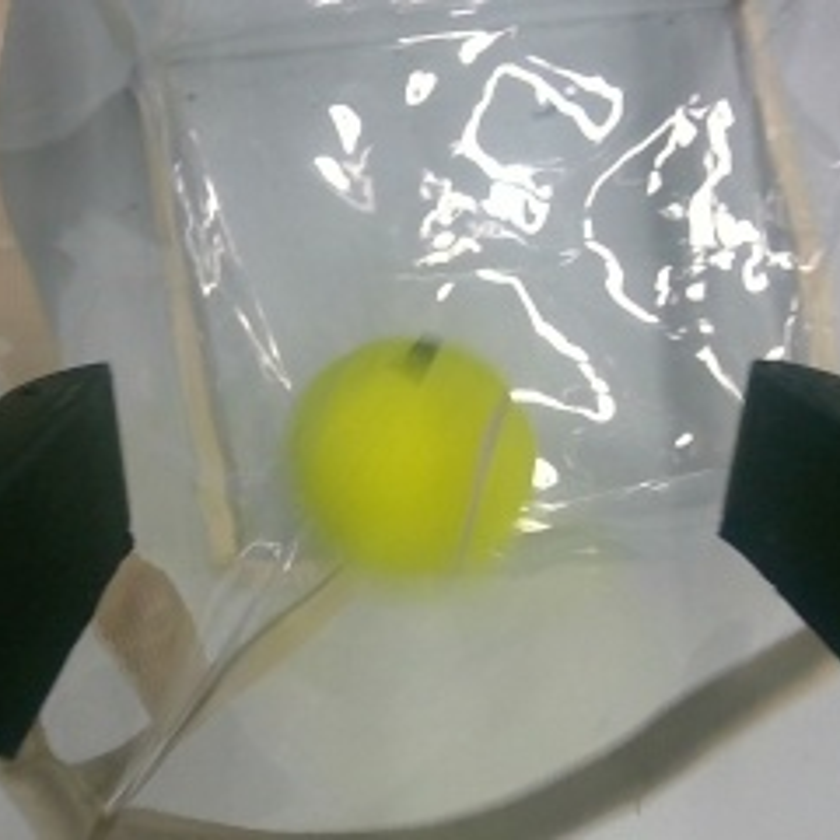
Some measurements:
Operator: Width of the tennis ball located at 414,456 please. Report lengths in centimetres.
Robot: Maybe 9.7 centimetres.
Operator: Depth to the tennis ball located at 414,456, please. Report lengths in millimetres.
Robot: 277 millimetres or so.
